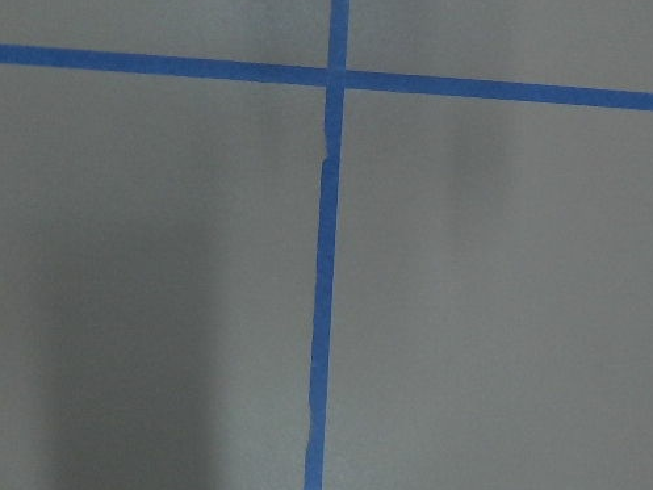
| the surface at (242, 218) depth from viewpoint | 335 millimetres |
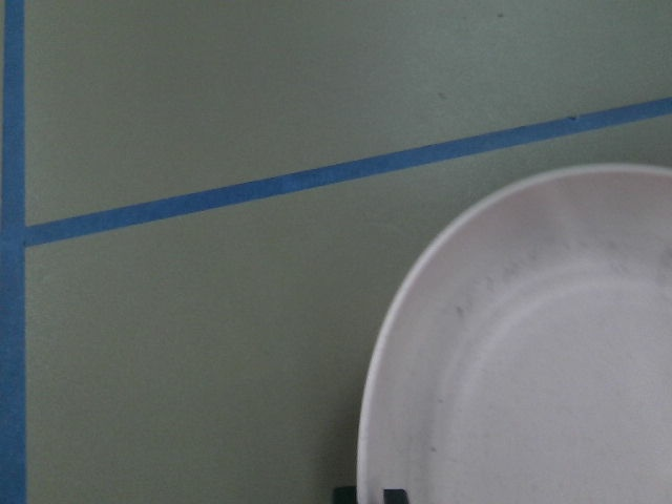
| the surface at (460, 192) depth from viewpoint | 226 millimetres |
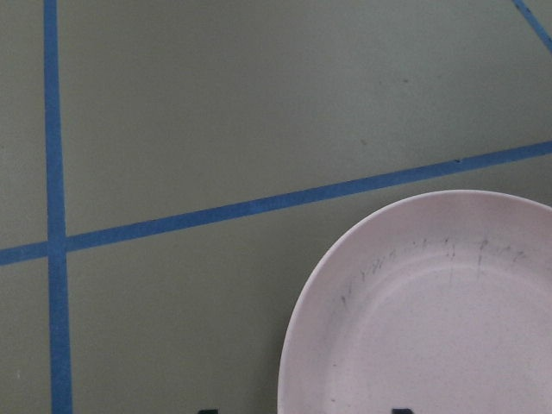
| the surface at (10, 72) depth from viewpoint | 287 millimetres |
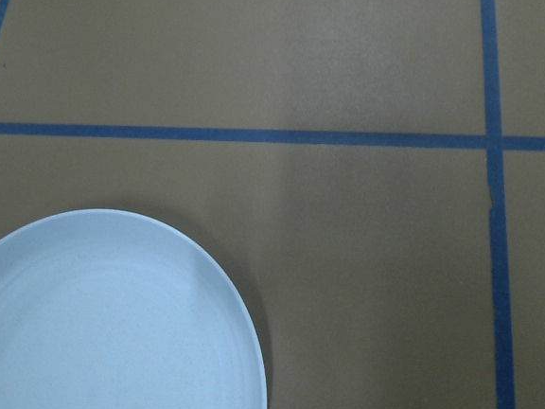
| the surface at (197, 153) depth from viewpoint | 313 millimetres |
